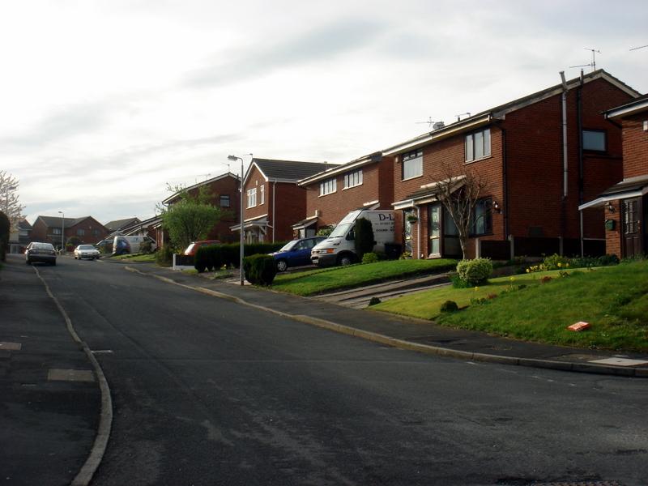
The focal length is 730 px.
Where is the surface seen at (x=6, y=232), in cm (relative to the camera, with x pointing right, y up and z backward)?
(-1736, 55, -4009)

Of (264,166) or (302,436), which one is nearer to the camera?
(302,436)

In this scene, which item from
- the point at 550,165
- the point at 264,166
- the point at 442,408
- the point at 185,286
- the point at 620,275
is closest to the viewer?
the point at 442,408

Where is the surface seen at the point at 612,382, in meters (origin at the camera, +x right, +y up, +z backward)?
(4.27, -2.07, -10.85)

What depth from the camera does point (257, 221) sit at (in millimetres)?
55469

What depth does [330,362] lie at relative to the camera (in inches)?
505

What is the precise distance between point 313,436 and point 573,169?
79.0 feet

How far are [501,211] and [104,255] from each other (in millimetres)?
54859

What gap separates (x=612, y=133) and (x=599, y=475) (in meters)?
26.5

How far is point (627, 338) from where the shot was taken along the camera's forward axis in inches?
541

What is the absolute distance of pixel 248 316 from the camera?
21469mm

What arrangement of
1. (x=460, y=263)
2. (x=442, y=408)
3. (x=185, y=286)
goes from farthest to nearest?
(x=185, y=286), (x=460, y=263), (x=442, y=408)

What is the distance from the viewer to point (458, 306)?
63.2 ft

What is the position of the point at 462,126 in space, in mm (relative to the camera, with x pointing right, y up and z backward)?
(5632, 4740, -29938)

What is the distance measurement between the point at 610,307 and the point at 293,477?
11198 millimetres

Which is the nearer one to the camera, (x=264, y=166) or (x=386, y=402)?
(x=386, y=402)

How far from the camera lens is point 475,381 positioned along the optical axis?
433 inches

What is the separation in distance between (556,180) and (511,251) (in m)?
3.92

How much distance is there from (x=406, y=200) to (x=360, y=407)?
2521cm

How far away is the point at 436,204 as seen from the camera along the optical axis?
31.4 meters

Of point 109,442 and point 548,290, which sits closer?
point 109,442

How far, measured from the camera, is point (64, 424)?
8.06m

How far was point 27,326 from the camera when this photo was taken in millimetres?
16609
